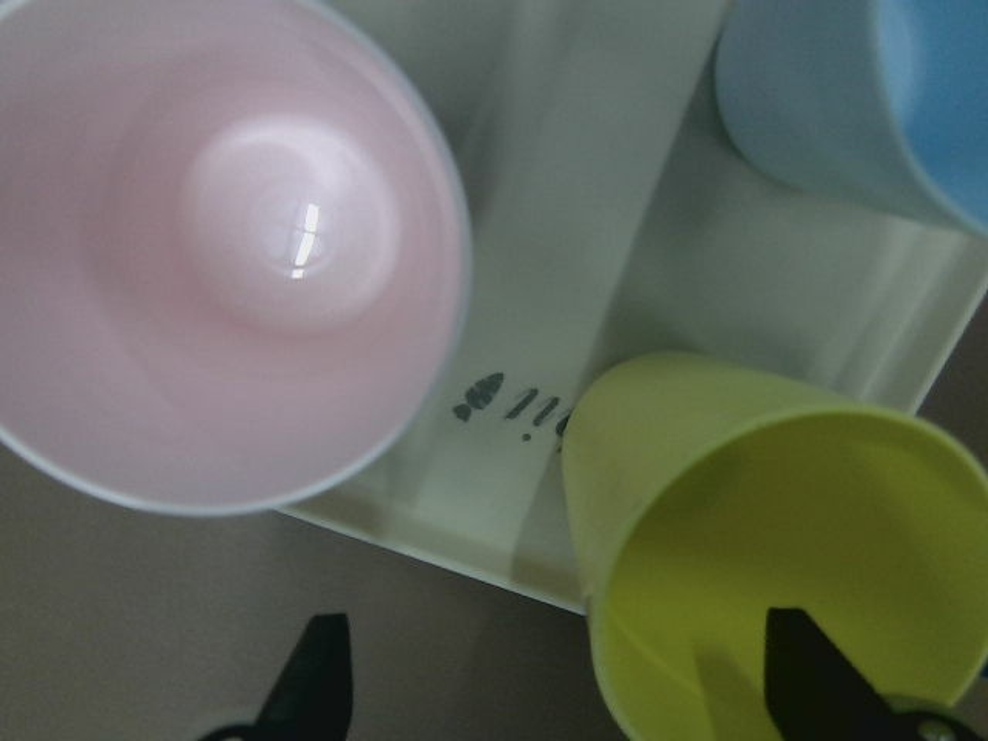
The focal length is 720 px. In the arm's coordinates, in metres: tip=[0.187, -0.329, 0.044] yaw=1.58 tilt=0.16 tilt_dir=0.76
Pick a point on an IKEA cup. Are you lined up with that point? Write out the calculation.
IKEA cup: pixel (735, 493)
Spot straight below the gripper: (523, 534)
Gap right in the image ≈ 0.059 m
Gap up in the image ≈ 0.013 m
Image right, in the arm's axes = (cos(yaw), sin(yaw)) = (cos(1.58), sin(1.58)) = (-0.009, 1.000)
Image up, in the arm's axes = (-sin(yaw), cos(yaw)) = (-1.000, -0.009)
Move = gap right × image right + gap up × image up = 0.059 × (-0.009, 1.000) + 0.013 × (-1.000, -0.009) = (-0.014, 0.059) m
New position = tip + move = (0.187, -0.329) + (-0.014, 0.059) = (0.173, -0.270) m
Distance to move = √((-0.014)² + 0.059²) = 0.061 m
Lined up (within 0.02 m)? 0.061 ≥ 0.02, so no
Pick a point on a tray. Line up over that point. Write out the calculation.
Tray: pixel (629, 238)
Spot straight below the gripper: (523, 534)
Gap right in the image ≈ 0.029 m
Gap up in the image ≈ 0.084 m
Image right, in the arm's axes = (cos(yaw), sin(yaw)) = (cos(1.58), sin(1.58)) = (-0.009, 1.000)
Image up, in the arm's axes = (-sin(yaw), cos(yaw)) = (-1.000, -0.009)
Move = gap right × image right + gap up × image up = 0.029 × (-0.009, 1.000) + 0.084 × (-1.000, -0.009) = (-0.084, 0.028) m
New position = tip + move = (0.187, -0.329) + (-0.084, 0.028) = (0.103, -0.301) m
Distance to move = √((-0.084)² + 0.028²) = 0.089 m
Lined up to begin with (within 0.02 m)? 0.089 ≥ 0.02, so no
